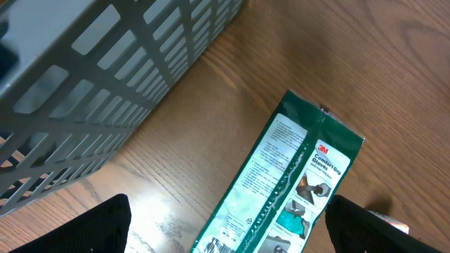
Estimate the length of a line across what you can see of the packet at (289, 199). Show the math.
Physical span ≈ 12.9 cm
Edges: (240, 170), (318, 217)
Span in the image = √((318 − 240)² + (217 − 170)²) = 91 px
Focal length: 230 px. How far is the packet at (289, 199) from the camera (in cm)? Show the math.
Distance = focal length × physical span / span in the image = 230 × 12.9 / 91 = 32.6 cm
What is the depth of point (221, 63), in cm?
34.8
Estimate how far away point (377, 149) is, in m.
0.348
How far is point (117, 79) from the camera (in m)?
0.150
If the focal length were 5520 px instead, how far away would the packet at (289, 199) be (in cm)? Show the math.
Distance = focal length × physical span / span in the image = 5520 × 12.9 / 91 = 782.5 cm
